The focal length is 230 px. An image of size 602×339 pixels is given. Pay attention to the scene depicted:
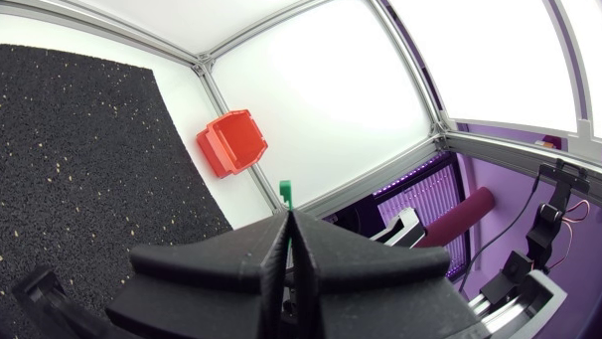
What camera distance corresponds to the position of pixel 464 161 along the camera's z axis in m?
2.341

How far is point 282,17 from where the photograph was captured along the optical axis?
70.7 cm

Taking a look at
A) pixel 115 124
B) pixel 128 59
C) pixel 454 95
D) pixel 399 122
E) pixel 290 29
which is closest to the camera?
pixel 115 124

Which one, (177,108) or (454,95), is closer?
(177,108)

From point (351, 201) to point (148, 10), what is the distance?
2.990 ft

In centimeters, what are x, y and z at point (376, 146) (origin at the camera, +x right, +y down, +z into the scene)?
(29.9, -8.7, 84.8)

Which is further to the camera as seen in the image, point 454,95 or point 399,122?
point 399,122

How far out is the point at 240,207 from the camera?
624 millimetres

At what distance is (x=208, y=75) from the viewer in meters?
0.755

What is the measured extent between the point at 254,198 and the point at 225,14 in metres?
0.624

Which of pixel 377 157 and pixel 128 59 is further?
pixel 377 157

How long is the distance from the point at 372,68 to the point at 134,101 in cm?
78.9

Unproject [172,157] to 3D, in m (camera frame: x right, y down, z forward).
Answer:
(-0.254, -0.021, 0.395)

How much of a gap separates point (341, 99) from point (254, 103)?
32.7 centimetres

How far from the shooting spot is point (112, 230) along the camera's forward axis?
19.6 centimetres

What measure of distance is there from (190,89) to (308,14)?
53.3 centimetres

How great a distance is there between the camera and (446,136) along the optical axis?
0.760 m

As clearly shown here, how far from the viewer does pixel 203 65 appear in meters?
0.730

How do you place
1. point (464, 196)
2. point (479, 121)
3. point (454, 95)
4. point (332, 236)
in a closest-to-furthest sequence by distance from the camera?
point (332, 236) → point (479, 121) → point (454, 95) → point (464, 196)

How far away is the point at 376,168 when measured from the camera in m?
0.857

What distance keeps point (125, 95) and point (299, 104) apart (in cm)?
61.0

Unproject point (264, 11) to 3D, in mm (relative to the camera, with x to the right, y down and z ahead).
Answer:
(-126, -570, 662)

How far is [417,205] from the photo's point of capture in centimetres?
270.2
